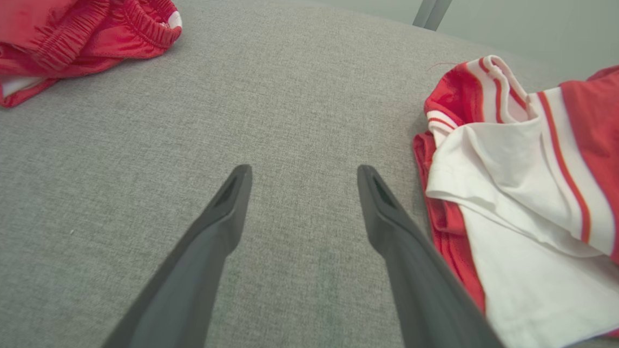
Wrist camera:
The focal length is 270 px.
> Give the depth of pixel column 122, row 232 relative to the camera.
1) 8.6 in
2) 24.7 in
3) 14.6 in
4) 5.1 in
4)
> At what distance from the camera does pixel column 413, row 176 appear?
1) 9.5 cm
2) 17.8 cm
2)
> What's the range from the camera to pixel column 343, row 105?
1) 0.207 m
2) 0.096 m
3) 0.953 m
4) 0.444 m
1)
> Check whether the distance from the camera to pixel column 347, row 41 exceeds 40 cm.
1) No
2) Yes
1)
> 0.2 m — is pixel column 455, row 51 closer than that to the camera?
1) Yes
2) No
2)
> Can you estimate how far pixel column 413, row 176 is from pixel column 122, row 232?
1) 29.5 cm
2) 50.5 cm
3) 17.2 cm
3)
